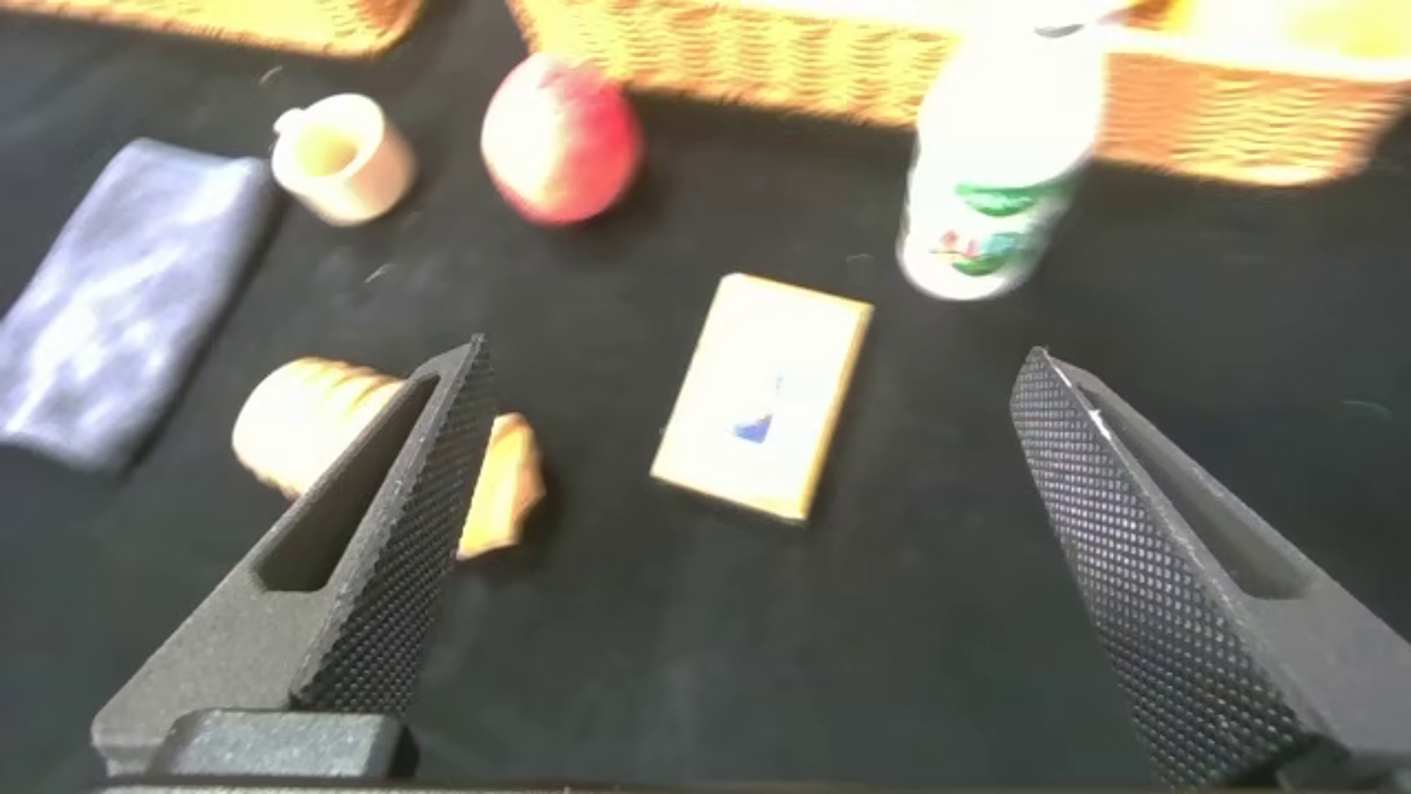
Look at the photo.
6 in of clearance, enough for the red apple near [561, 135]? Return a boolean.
True
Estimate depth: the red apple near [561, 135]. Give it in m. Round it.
Looks like 0.31 m.
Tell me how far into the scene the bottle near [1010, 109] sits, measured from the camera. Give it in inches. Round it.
Looks like 8 in.
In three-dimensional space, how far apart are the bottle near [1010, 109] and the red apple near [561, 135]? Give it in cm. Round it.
Somewhere around 19 cm.
